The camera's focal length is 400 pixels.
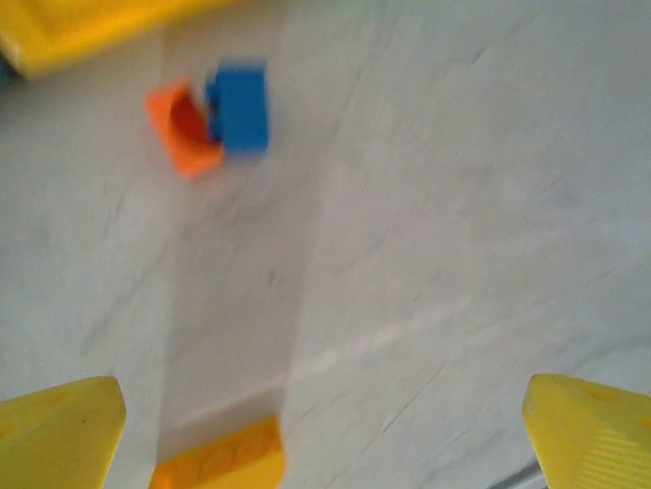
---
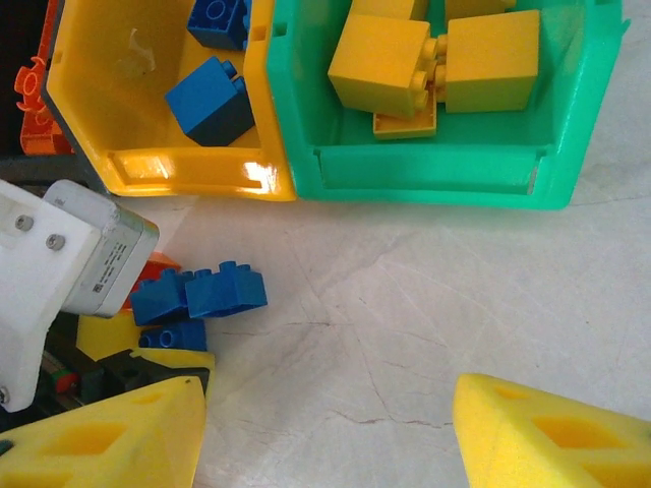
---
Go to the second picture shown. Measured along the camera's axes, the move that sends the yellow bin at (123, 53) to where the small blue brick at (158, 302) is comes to 2 cm to the right, 14 cm down and 1 cm back.
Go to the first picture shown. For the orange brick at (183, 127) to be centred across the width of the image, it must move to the right.
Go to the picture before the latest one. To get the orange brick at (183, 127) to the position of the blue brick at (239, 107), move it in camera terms 2 cm to the right, 1 cm up and 0 cm forward.
